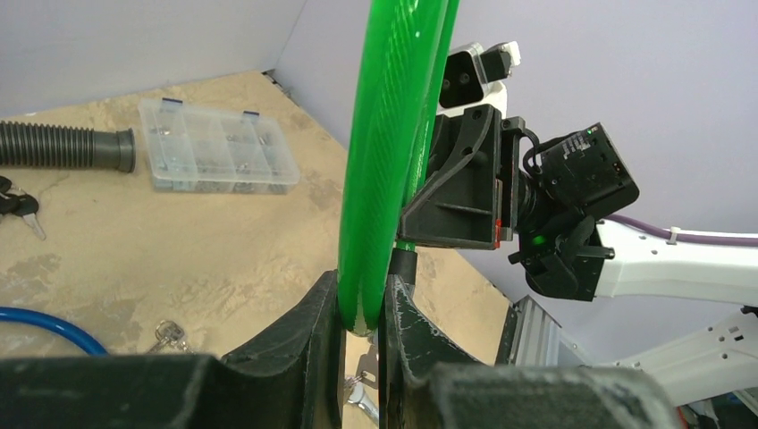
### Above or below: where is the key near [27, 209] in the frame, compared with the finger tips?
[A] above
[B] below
[A]

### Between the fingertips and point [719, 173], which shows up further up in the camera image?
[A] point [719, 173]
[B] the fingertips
[A]

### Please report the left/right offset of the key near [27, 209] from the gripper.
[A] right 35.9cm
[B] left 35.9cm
[B]

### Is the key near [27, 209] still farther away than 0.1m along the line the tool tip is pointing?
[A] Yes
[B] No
[A]

